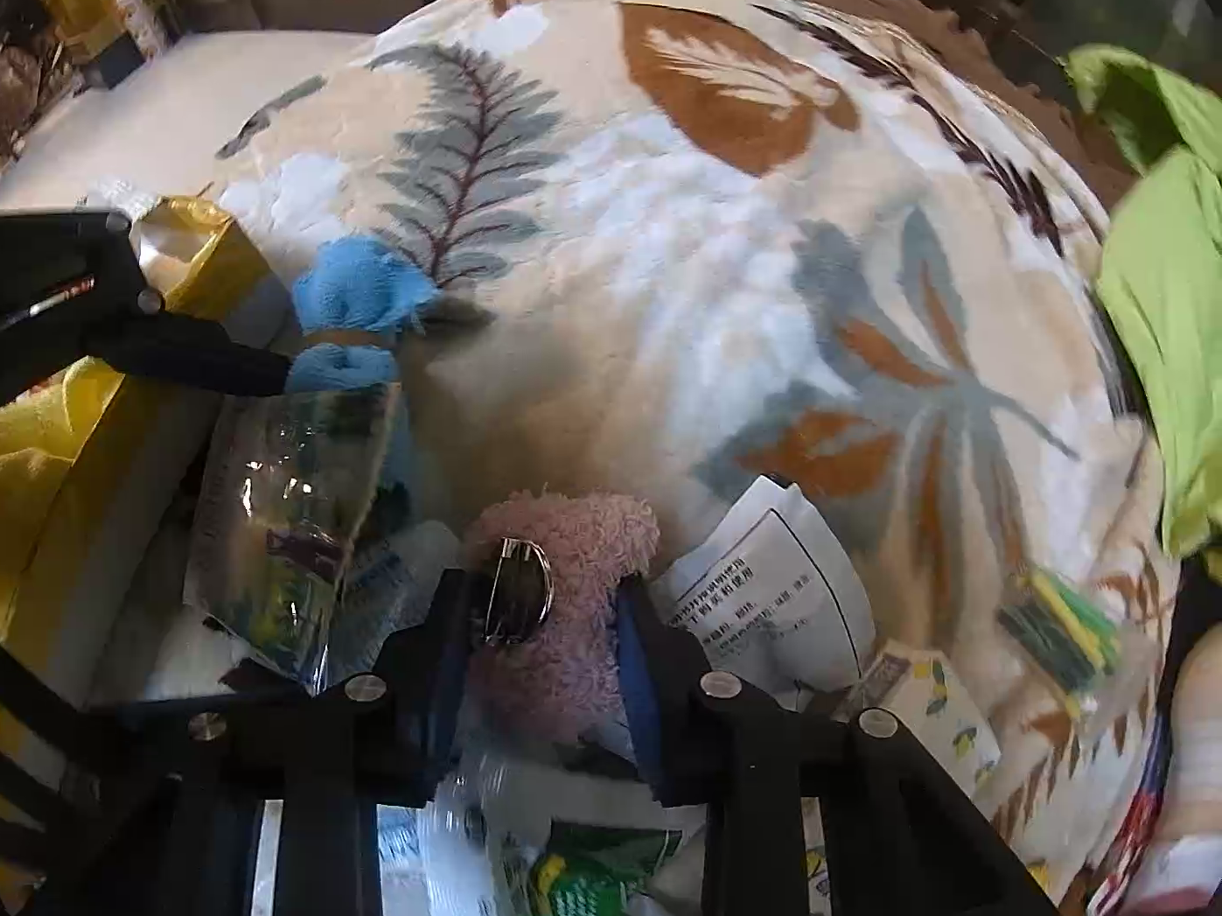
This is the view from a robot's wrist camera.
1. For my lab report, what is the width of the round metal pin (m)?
0.014 m
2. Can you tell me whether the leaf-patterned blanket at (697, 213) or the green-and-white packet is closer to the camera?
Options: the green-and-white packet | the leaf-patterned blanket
the green-and-white packet
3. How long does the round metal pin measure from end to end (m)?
0.023 m
